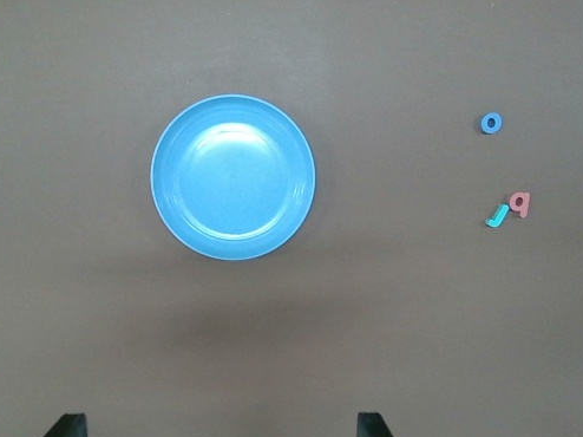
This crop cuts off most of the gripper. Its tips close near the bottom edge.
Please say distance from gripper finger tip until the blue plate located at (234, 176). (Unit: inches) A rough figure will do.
My estimate: 17 inches.
